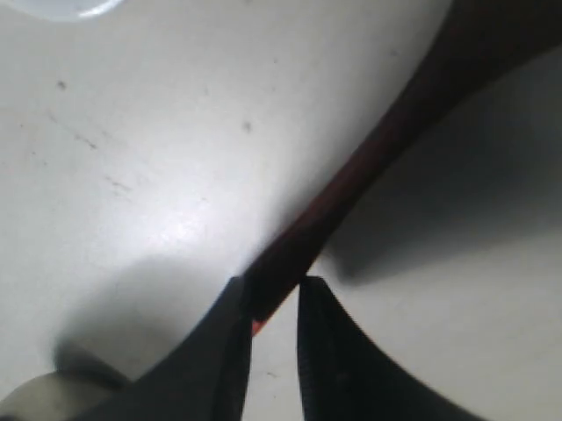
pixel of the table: x=176, y=132
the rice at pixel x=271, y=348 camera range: Not in the image
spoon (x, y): x=369, y=167
